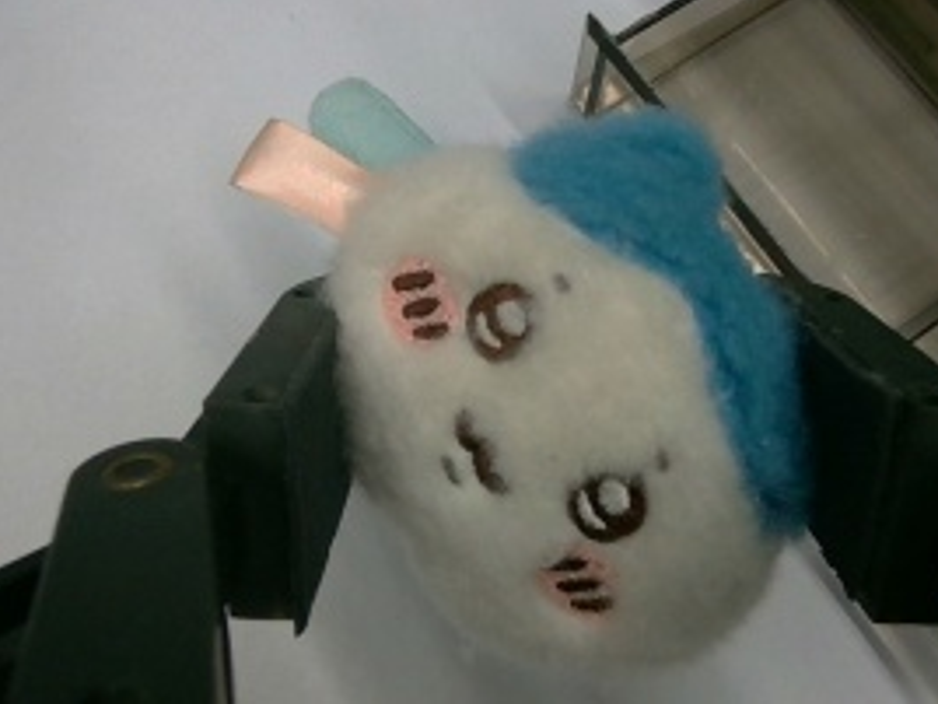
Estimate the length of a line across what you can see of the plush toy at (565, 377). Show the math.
Real span: about 5.1 cm
Edges: (474, 148), (676, 655)
Apparent span = sqrt((676 - 474)^2 + (655 - 148)^2) = 546 px
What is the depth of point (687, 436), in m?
0.064
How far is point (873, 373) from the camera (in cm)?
6.8
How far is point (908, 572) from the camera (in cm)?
6.7
